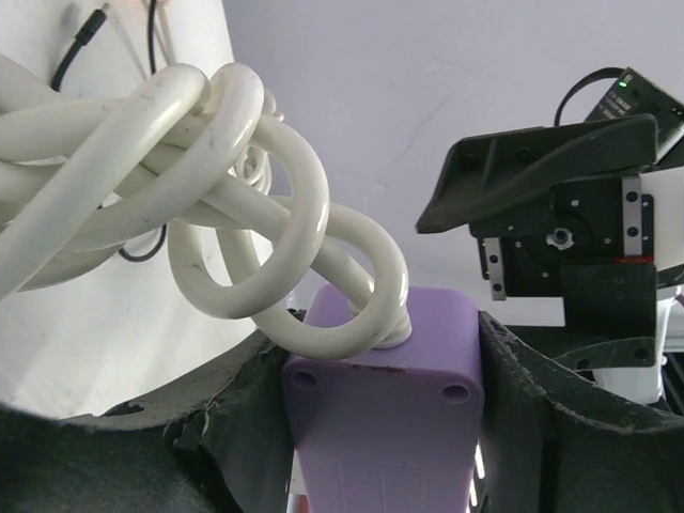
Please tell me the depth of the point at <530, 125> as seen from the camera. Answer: 24.7 inches.
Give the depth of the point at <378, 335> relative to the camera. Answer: 3.9 inches.
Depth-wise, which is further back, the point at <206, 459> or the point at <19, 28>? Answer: The point at <19, 28>.
